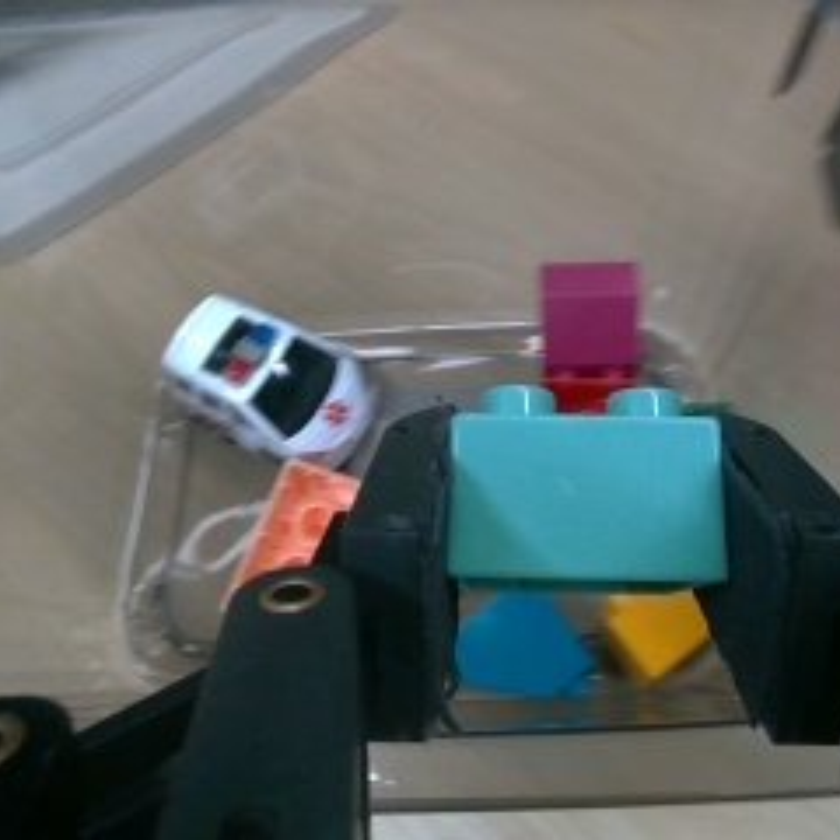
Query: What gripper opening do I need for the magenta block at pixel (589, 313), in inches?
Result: 1.2 inches
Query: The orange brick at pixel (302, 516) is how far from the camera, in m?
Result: 0.229 meters
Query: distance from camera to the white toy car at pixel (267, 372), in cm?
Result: 23.1 centimeters
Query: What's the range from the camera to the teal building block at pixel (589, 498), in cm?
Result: 8.9 centimeters
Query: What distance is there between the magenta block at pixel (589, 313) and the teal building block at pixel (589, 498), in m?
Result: 0.158 meters
